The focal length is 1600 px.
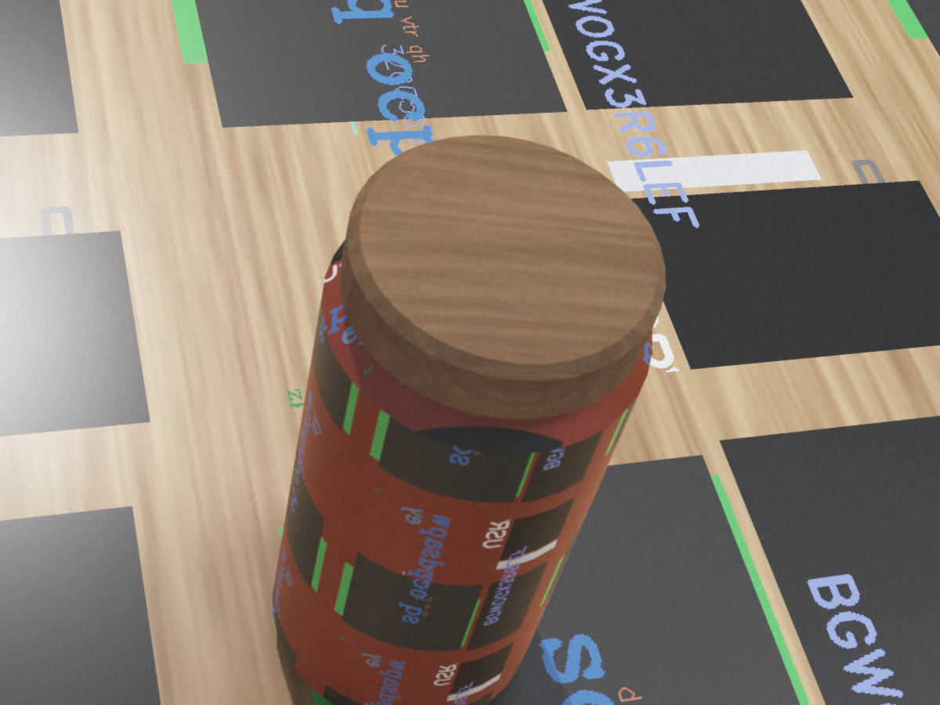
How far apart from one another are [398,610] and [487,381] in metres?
0.076

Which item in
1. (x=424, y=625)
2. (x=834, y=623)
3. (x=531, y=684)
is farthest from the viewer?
(x=834, y=623)

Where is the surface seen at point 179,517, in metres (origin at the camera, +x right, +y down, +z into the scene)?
(-0.071, 0.041, 0.393)

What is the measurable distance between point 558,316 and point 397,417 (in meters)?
0.033

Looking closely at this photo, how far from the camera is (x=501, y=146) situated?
0.971 feet

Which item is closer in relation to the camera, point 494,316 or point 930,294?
point 494,316

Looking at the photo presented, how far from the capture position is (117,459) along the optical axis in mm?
400

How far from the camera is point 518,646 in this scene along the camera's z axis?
354mm

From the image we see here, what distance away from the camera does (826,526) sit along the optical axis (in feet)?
1.397

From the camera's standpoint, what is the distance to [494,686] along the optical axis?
364 mm

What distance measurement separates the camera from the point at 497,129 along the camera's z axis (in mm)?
498

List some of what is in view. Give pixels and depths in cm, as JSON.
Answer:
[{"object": "jar", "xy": [459, 416], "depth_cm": 27.6}]

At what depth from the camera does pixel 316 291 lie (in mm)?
445

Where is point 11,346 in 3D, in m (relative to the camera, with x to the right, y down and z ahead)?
(-0.119, -0.002, 0.415)

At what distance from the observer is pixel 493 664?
35.0 centimetres

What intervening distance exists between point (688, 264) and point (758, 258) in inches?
0.91

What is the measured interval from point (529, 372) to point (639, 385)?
34mm

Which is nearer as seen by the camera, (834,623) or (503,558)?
(503,558)
